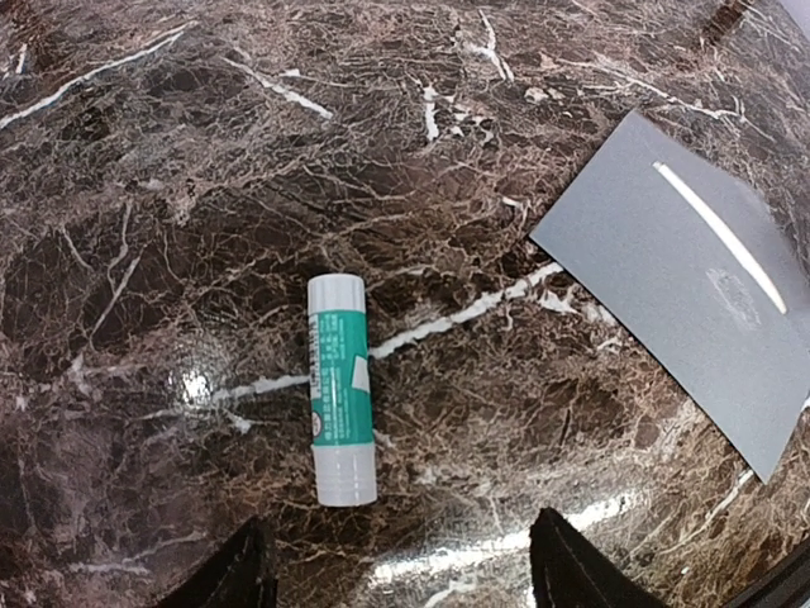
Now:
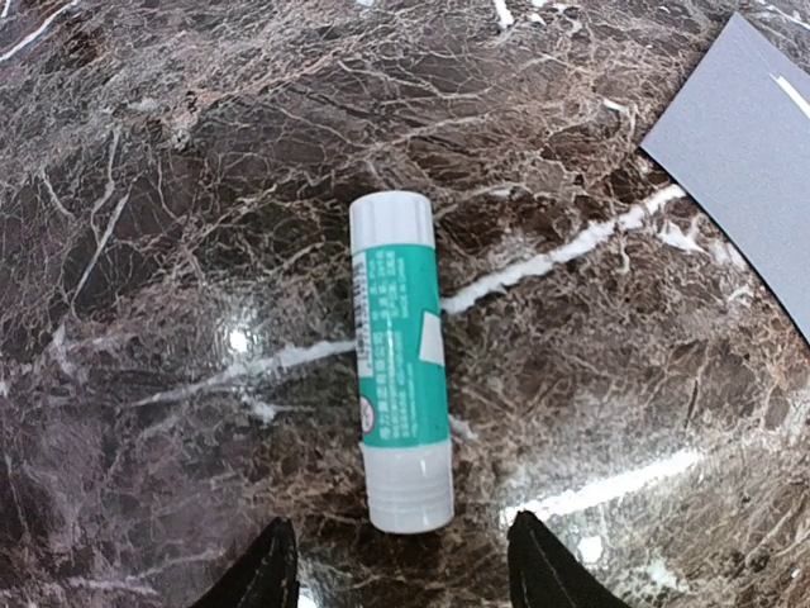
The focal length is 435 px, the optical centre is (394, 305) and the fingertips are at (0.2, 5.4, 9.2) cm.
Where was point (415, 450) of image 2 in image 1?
[348, 447]
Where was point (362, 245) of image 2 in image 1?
[315, 309]
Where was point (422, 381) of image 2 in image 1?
[353, 401]
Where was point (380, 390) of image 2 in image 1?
[325, 406]
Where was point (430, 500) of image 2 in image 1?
[360, 483]
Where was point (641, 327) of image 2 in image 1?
[520, 369]
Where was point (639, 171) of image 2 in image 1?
[526, 253]
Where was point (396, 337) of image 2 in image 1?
[337, 371]
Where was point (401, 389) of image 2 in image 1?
[340, 406]
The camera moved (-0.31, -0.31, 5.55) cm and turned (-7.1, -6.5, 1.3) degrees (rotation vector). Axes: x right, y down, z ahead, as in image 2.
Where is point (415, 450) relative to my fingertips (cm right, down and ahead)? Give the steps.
In image 1: (348, 447)
Lens distortion: small
Corrected for the turn = (348, 447) rotated by (7.1, 6.5, -1.3) degrees = (401, 389)
Disparity in y = 389 - 450 = -61 px
Pixels from centre = 389 - 305 = 84 px
Depth = (focal length · move down - pixels from centre · move ahead) / disparity = (435 · (-0.31) - 84 · 5.55) / (-61) = (-134.85 - 466.2) / (-61) = -601.05 / (-61) = 9.9 cm
Right of the camera = (x - centre x) · depth / focal length = (415 - 394) · 9.9 / 435 = 0.5 cm
Down from the camera = (y - centre y) · depth / focal length = (450 - 305) · 9.9 / 435 = 3.3 cm
Offset = (right, down, depth) - fingertips = (0.5, 3.3, 9.9) - (0.2, 5.4, 9.2) = (0.3, -2.1, 0.7) cm
Would the fingertips close on that exact spot? maybe
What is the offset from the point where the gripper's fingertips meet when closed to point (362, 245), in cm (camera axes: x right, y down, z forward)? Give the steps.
In image 1: (315, 309)
Lens distortion: too large to triangulate
Estimated depth ≈ 11.2 cm
Right of the camera = (x - centre x) · depth / focal length = (362 - 394) · 11.2 / 435 = -0.8 cm
Down from the camera = (y - centre y) · depth / focal length = (245 - 305) · 11.2 / 435 = -1.5 cm
Offset = (right, down, depth) - fingertips = (-0.8, -1.5, 11.2) - (0.2, 5.4, 9.2) = (-1.0, -6.9, 2.0) cm
Would the fingertips close on that exact spot? no
